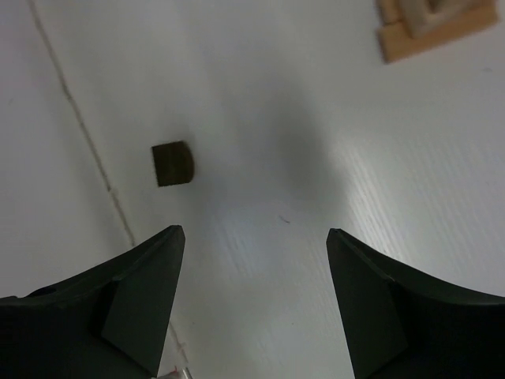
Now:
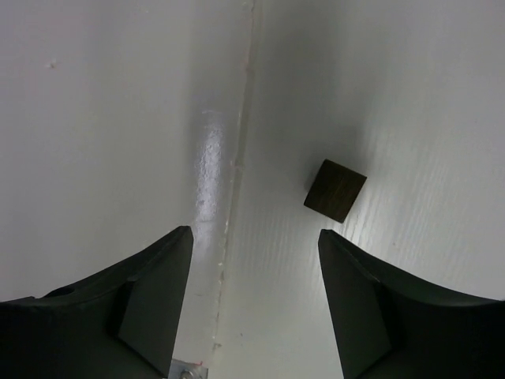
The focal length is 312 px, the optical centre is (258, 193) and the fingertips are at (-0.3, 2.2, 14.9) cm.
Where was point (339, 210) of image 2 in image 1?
[181, 172]
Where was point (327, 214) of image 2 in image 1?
[175, 182]
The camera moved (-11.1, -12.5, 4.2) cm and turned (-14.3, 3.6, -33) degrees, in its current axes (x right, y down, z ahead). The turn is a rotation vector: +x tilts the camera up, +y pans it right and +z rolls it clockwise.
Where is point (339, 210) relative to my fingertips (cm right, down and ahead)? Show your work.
Match in image 1: (181, 172)
Lens distortion: small
Without the rotation = (181, 172) rotated by (14.3, -3.6, 33) degrees = (204, 45)
Parallax in y = 45 - 210 = -165 px
Pixels from centre = 45 - 193 = -148 px
Depth = (focal length × move down - pixels from centre × move ahead) / parallax = (312 × (-12.5) - (-148) × 4.2) / (-165) = (-3900 - (-621.6)) / (-165) = -3278.4 / (-165) = 19.9 cm
Right of the camera = (x - centre x) × depth / focal length = (339 - 258) × 19.9 / 312 = 5.2 cm
Down from the camera = (y - centre y) × depth / focal length = (210 - 193) × 19.9 / 312 = 1.1 cm
Offset = (right, down, depth) - fingertips = (5.2, 1.1, 19.9) - (-0.3, 2.2, 14.9) = (5.5, -1.1, 5.0) cm
Is that point where the fingertips would close? no
